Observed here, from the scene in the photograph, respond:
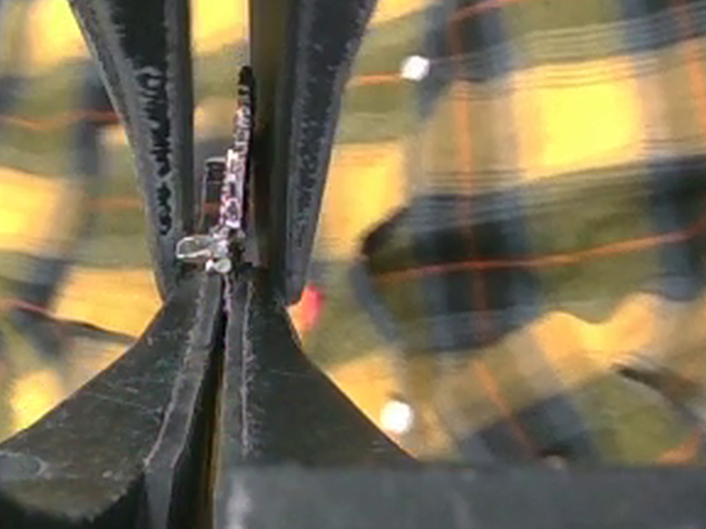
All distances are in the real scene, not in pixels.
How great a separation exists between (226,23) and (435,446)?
0.893ft

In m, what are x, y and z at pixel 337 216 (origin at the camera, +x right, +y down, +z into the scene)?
(-0.008, -0.024, 0.467)

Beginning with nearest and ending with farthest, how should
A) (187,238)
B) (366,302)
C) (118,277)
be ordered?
1. (187,238)
2. (366,302)
3. (118,277)

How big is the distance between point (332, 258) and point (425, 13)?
5.52 inches

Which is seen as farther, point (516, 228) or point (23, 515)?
point (516, 228)

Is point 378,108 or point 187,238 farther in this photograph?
point 378,108

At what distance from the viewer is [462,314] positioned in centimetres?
42.9

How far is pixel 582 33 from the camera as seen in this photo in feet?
1.44

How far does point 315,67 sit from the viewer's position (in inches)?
5.02

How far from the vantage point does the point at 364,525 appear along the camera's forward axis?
1.33 inches

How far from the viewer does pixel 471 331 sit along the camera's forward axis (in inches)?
16.75

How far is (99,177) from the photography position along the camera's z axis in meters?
0.51

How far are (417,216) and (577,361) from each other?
9.3 centimetres

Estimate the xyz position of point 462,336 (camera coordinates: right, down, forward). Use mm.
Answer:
(46, 30, 426)

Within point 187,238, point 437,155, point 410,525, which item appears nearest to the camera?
point 410,525

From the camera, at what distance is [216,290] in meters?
0.13

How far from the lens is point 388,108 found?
0.48 metres

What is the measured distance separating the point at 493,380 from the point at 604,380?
4.5cm

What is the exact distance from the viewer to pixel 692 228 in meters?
0.41

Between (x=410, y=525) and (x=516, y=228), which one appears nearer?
(x=410, y=525)

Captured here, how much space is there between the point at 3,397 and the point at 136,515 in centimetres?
43.1

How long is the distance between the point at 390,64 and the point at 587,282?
152mm

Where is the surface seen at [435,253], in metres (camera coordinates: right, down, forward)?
(0.035, -0.006, 0.429)
